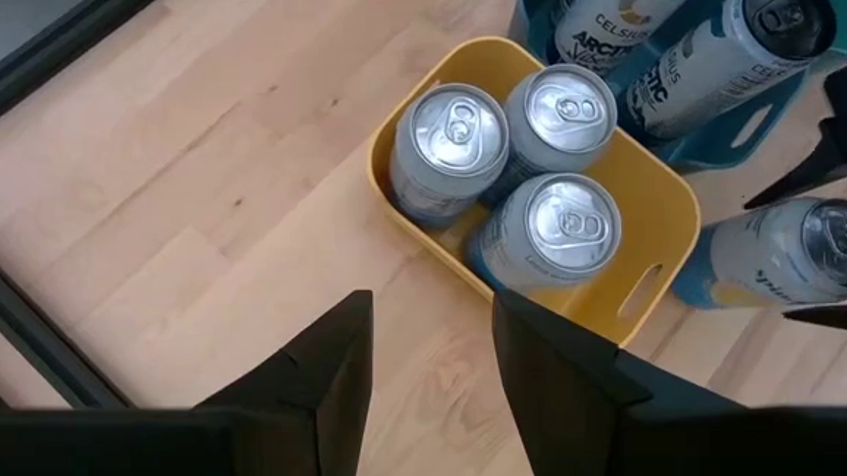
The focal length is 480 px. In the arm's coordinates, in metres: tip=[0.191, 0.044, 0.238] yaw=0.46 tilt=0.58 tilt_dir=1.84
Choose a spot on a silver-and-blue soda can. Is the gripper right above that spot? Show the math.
Silver-and-blue soda can: at (778, 255)
Spot straight below the gripper: (368, 331)
Offset right in the image ≈ 0.233 m
Offset up in the image ≈ 0.042 m
Image right, in the arm's axes = (cos(yaw), sin(yaw)) = (cos(0.46), sin(0.46)) = (0.896, 0.444)
Image up, in the arm's axes = (-sin(yaw), cos(yaw)) = (-0.444, 0.896)
Move = offset right * image right + offset up * image up = 0.233 * (0.896, 0.444) + 0.042 * (-0.444, 0.896) = (0.190, 0.141) m
Goal = tip + move = (0.191, 0.044) + (0.190, 0.141) = (0.381, 0.185) m
Length of the move = sqrt(0.190^2 + 0.141^2) = 0.237 m
Lined up (within 0.02 m)? 0.237 >= 0.02, so no
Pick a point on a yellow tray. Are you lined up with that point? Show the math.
Yellow tray: at (608, 305)
Spot straight below the gripper: (368, 331)
Offset right in the image ≈ 0.174 m
Offset up in the image ≈ 0.019 m
Image right, in the arm's axes = (cos(yaw), sin(yaw)) = (cos(0.46), sin(0.46)) = (0.896, 0.444)
Image up, in the arm's axes = (-sin(yaw), cos(yaw)) = (-0.444, 0.896)
Move = offset right * image right + offset up * image up = 0.174 * (0.896, 0.444) + 0.019 * (-0.444, 0.896) = (0.147, 0.094) m
Goal = tip + move = (0.191, 0.044) + (0.147, 0.094) = (0.338, 0.138) m
Length of the move = sqrt(0.147^2 + 0.094^2) = 0.174 m
Lined up (within 0.02 m)? 0.174 >= 0.02, so no
